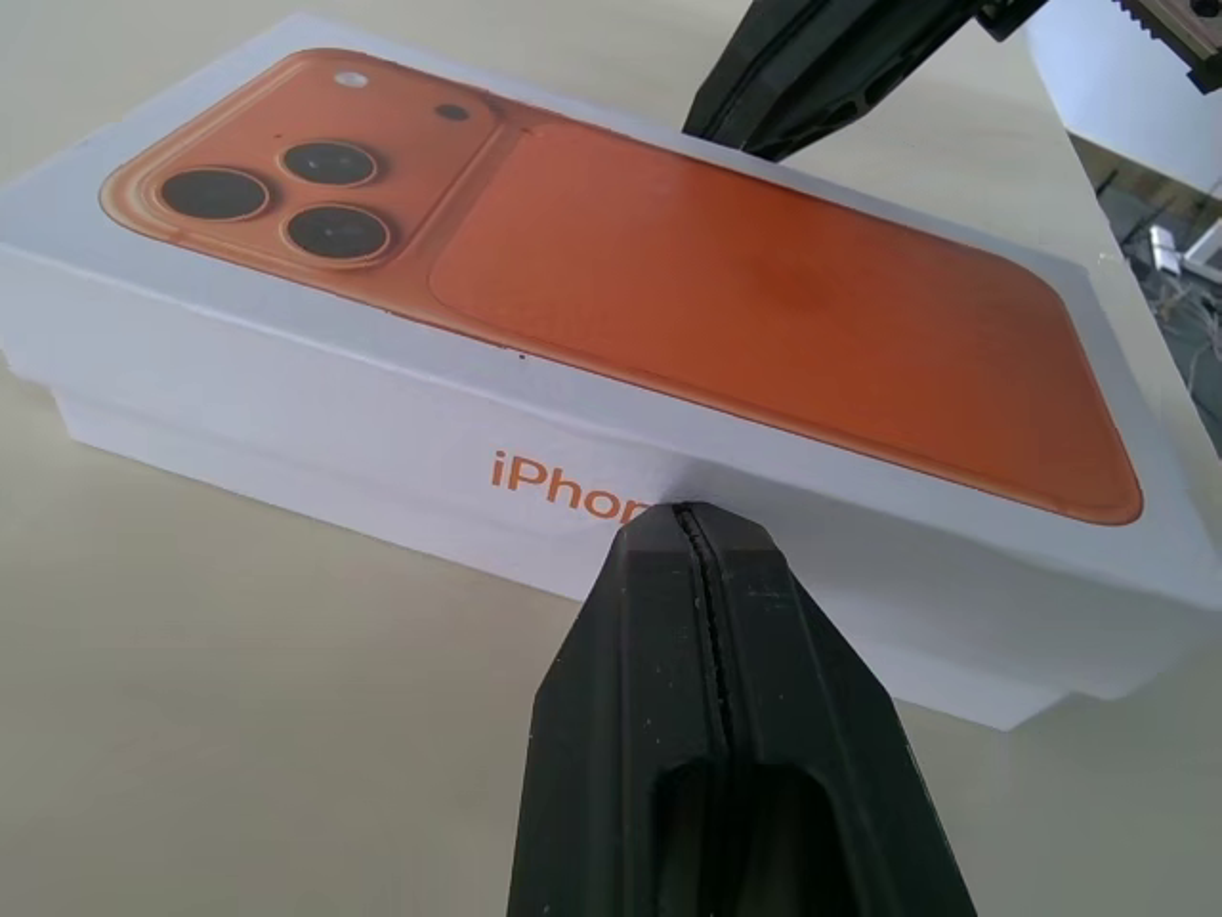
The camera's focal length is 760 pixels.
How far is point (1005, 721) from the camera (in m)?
0.128
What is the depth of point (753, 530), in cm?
8.6
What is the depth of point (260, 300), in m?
0.097
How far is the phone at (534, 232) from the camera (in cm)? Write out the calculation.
Physical size ≈ 15.8 cm
Opposite edges: (187, 123), (1109, 414)
Apparent size = √((1109 - 187)² + (414 - 123)²) = 967 px
Depth = focal length · physical size / apparent size = 760 · 15.8 / 967 = 12.4 cm
